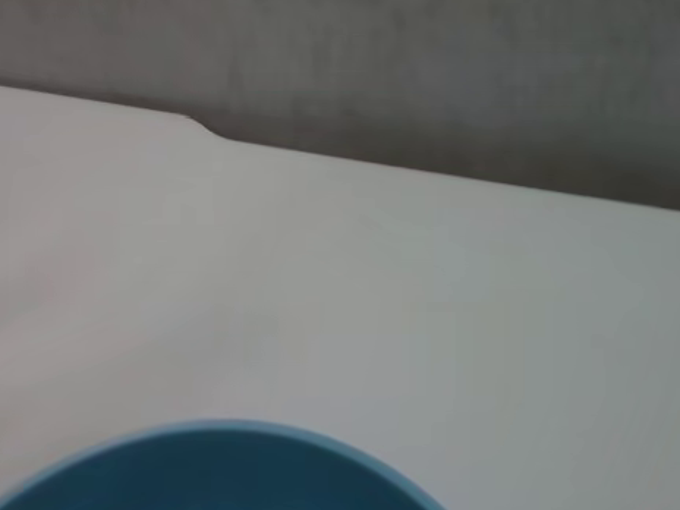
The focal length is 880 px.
Relative to the camera, the spot at pixel (537, 431) sits at a depth of 14 in.
Looking through the camera, the spot at pixel (160, 30) is about 24 in away.
distance from the spot at pixel (276, 307) to the spot at pixel (5, 258) is roughly 6 in
In camera coordinates, the spot at pixel (242, 84) has a depth of 24 in.
The camera sees the spot at pixel (276, 307) at a depth of 17 in.
Of the spot at pixel (321, 320) and the spot at pixel (139, 74), the lower depth value goes to the spot at pixel (321, 320).
In camera coordinates, the spot at pixel (5, 258) has a depth of 19 in.
The spot at pixel (321, 320) lies at a distance from the spot at pixel (160, 30) of about 11 in.
